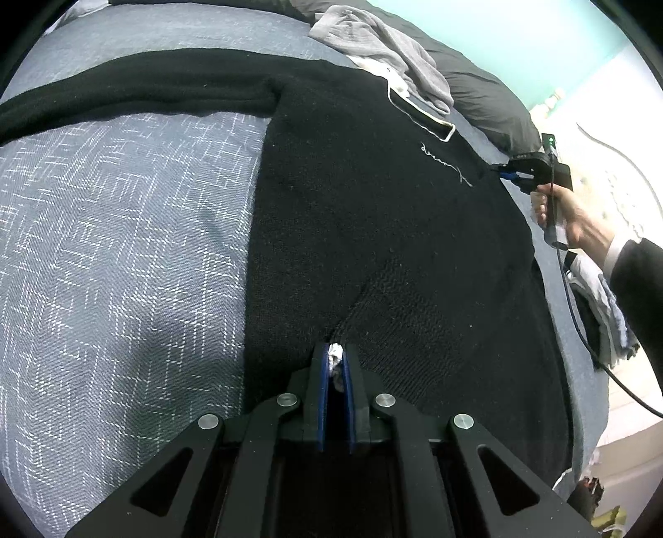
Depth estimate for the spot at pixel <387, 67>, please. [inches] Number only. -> 16.0
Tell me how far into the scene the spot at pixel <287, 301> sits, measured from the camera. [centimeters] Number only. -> 11.0
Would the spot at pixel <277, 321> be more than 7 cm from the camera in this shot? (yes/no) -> yes
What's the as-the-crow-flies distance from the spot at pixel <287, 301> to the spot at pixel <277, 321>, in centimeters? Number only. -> 1.1
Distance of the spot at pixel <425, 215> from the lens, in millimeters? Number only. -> 190
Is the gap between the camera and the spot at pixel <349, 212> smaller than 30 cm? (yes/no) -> yes
